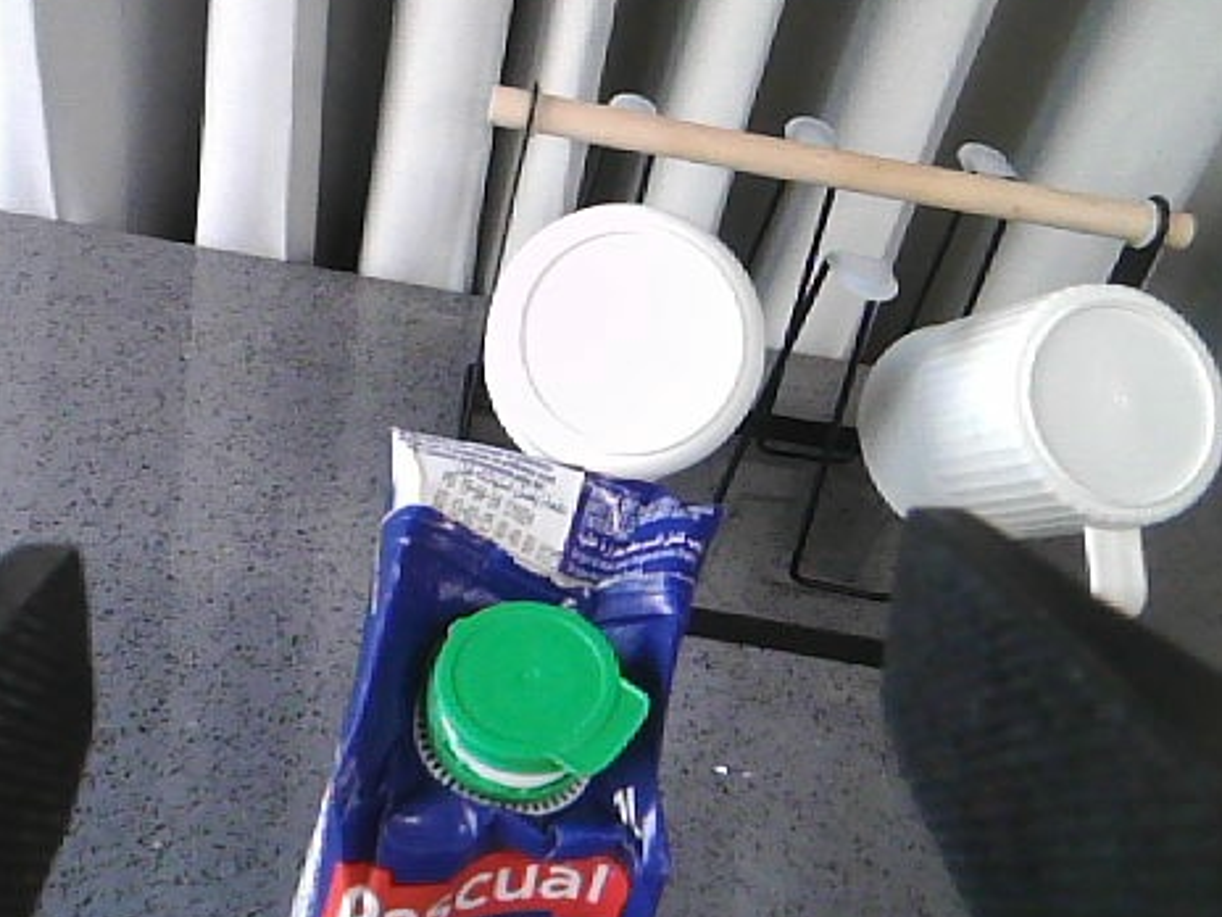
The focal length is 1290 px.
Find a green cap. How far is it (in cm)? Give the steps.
Pixel: (535, 710)
Endpoints: (439, 758), (607, 640)
Span in pixels = sqrt((607 - 439)^2 + (758 - 640)^2) = 205 px
Real span ≈ 3.4 cm
Distance from the camera = focal length * real span / span in pixels = 1290 * 3.4 / 205 = 21.4 cm
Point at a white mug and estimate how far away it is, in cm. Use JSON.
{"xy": [1062, 412], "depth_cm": 39.8}
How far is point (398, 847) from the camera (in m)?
0.206
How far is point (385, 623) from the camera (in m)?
0.220
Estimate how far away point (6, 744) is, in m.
0.088
